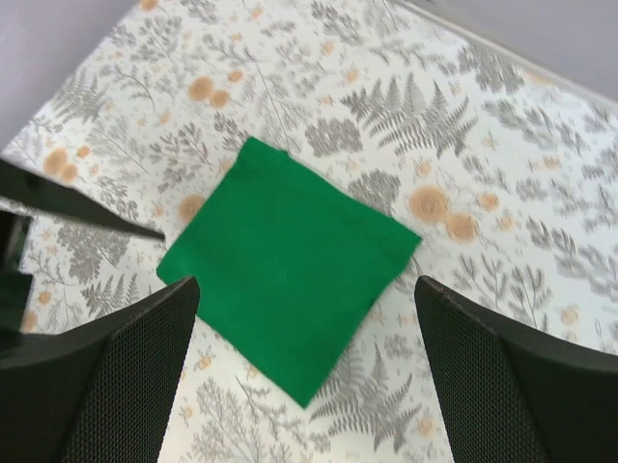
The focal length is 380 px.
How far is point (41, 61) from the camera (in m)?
0.62
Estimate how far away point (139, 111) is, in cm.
56.1
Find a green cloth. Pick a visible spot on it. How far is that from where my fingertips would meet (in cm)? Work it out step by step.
Where the fingertips would meet: at (305, 284), depth ≈ 14.9 cm
Green cloth: at (291, 259), depth ≈ 40.2 cm
Ahead = object depth - fingertip depth = 40.2 - 14.9 = 25.3 cm
Right of the fingertips ≈ -1.8 cm
Down from the fingertips ≈ 0.6 cm
Distance = √(ahead² + right² + down²) = √(25.3² + (-1.8)² + 0.6²) = 25.4 cm
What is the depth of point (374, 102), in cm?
44.7
